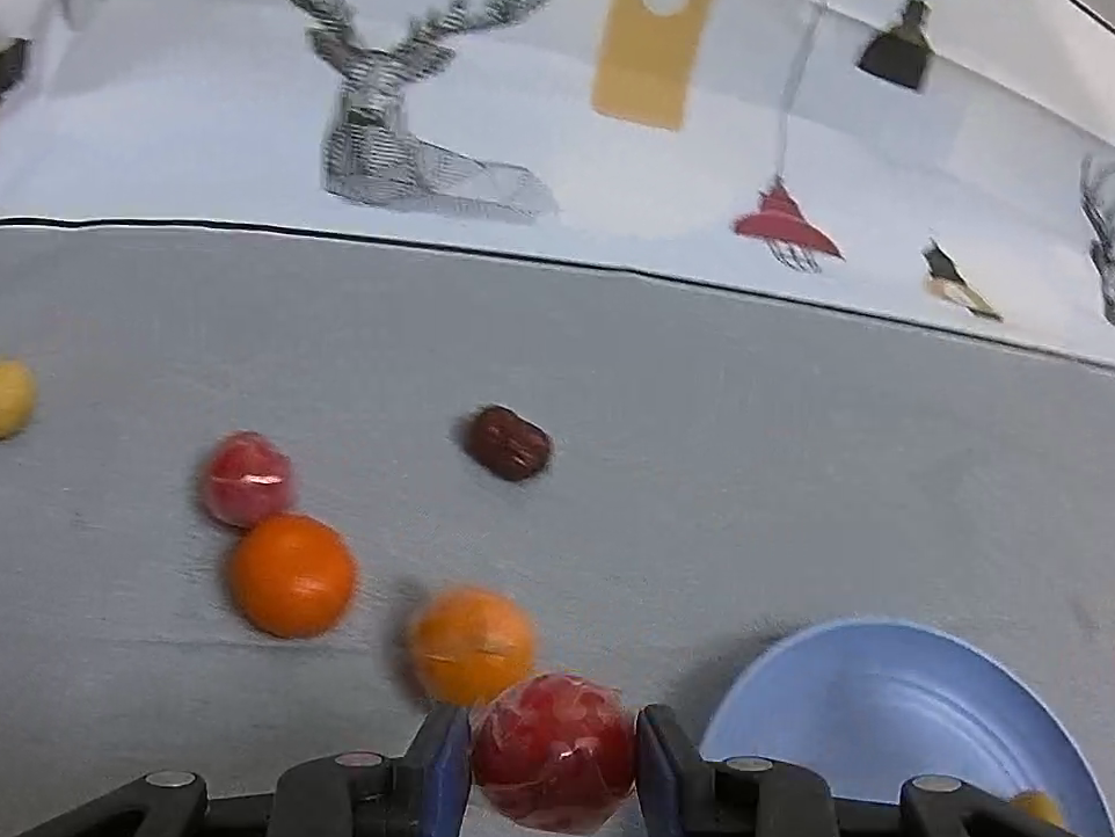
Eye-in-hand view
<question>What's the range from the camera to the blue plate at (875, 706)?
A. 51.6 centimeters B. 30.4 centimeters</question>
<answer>B</answer>
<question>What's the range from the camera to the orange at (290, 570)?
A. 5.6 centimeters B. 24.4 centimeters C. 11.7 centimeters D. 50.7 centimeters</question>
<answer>B</answer>
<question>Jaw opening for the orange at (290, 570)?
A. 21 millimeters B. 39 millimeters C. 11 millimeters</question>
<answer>B</answer>
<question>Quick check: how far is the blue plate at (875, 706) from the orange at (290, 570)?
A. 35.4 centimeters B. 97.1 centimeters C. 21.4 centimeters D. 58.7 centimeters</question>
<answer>C</answer>
